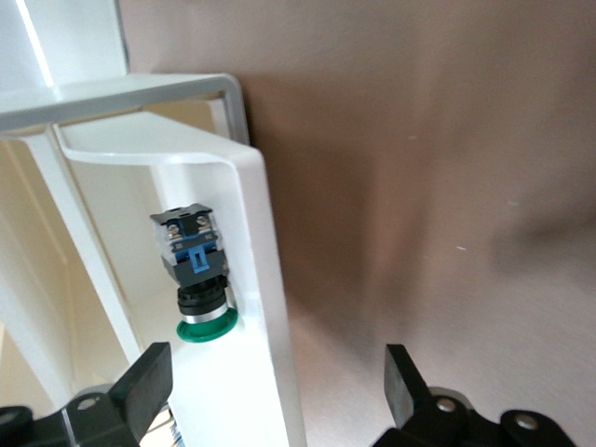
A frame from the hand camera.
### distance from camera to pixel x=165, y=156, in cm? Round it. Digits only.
15

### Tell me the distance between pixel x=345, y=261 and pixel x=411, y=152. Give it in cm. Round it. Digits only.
11

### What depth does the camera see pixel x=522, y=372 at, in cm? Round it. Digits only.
17

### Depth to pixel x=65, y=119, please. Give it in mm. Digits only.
246

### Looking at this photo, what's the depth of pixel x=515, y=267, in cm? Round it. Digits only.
15

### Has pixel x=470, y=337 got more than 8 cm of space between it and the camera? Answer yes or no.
yes

